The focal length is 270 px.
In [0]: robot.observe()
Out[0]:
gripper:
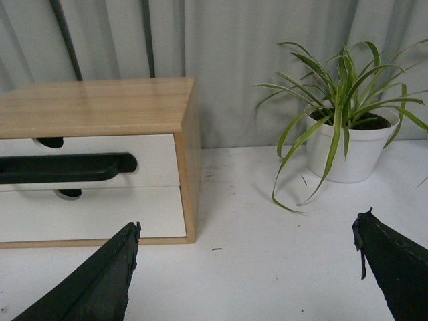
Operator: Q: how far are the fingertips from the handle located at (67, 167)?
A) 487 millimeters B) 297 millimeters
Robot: B) 297 millimeters
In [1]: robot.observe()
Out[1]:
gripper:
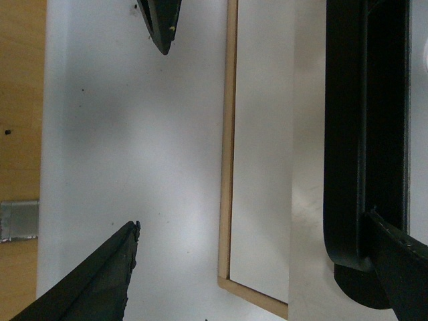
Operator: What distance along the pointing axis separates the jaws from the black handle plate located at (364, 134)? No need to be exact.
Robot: 6 millimeters.
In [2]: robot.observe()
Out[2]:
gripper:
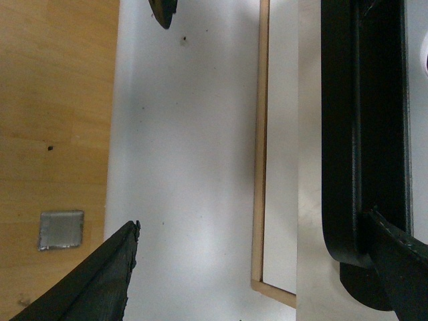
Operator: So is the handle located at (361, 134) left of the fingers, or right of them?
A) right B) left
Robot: A) right
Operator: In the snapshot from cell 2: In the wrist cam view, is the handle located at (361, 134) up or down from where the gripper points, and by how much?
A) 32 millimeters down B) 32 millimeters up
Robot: B) 32 millimeters up
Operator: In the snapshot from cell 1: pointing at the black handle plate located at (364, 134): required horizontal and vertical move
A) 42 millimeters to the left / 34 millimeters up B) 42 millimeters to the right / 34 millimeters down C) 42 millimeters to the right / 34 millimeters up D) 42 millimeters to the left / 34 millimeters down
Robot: C) 42 millimeters to the right / 34 millimeters up
